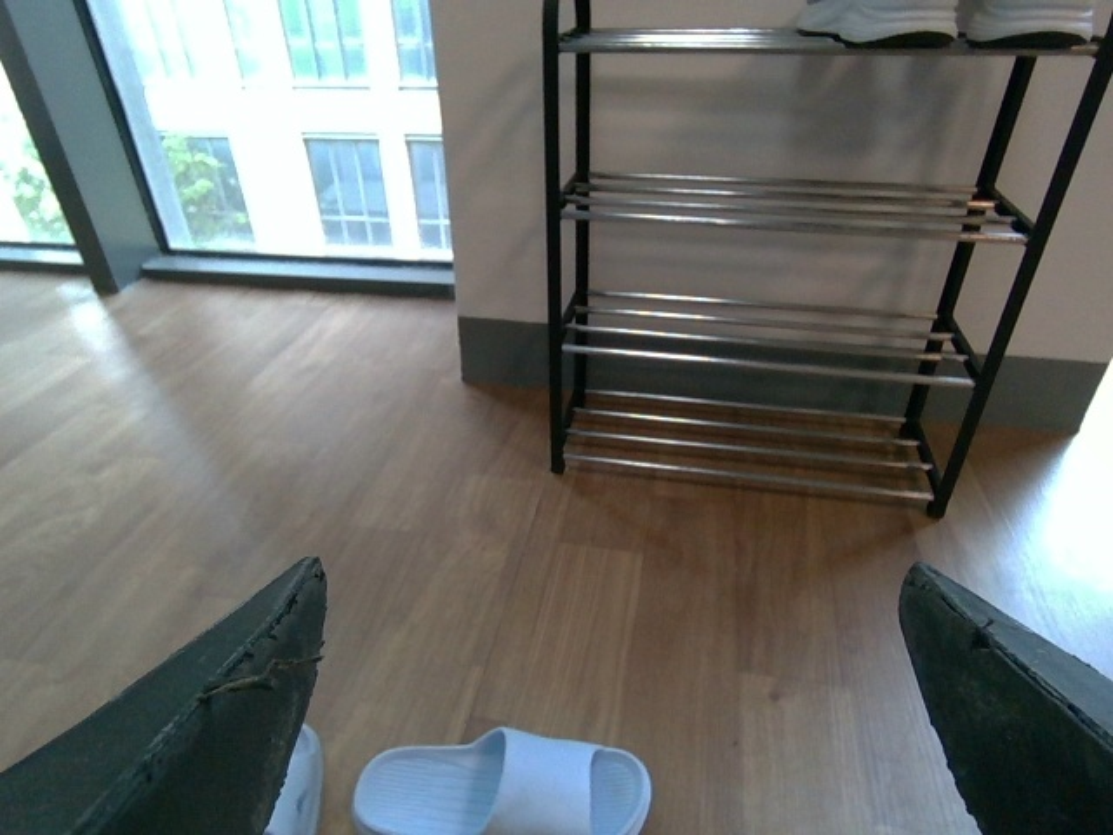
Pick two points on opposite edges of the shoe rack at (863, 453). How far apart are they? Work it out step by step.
Real size ≈ 51.3 cm
Edges: (547, 245), (1034, 276)
Size in the image = √((1034 − 547)² + (276 − 245)²) = 488 px
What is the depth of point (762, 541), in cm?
83.5
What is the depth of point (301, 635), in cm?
8.7
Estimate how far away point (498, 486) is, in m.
0.930
